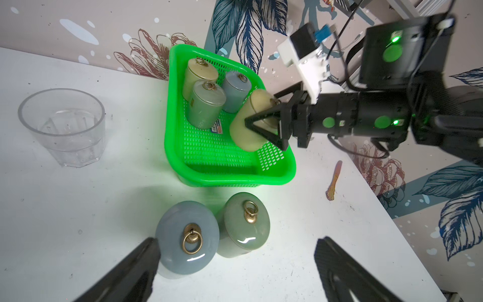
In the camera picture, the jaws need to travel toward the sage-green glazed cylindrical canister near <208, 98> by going up.
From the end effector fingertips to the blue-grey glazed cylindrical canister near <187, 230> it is 13.2 cm.
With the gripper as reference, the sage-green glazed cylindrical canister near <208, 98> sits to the left.
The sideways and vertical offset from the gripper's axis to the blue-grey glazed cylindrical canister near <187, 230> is 6.2 cm to the left and 8.7 cm down.
